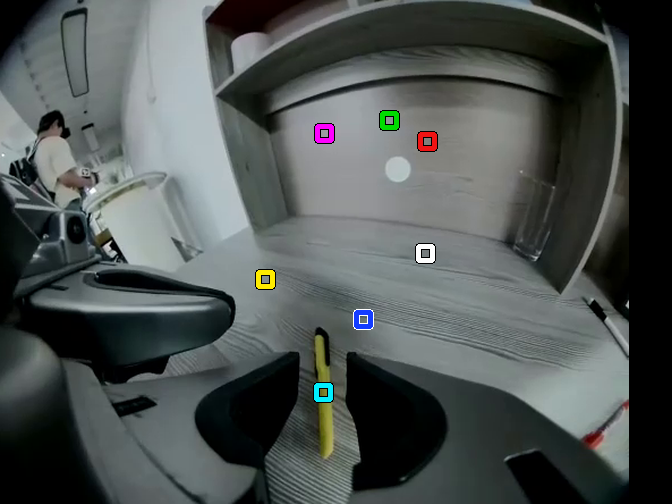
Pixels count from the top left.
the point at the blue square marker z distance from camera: 15.8 cm
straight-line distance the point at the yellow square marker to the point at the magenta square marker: 32.2 cm
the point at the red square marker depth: 23.8 cm
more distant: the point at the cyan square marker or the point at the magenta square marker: the point at the magenta square marker
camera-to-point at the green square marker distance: 25.6 cm
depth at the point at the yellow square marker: 24.4 cm
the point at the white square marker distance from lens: 23.1 cm
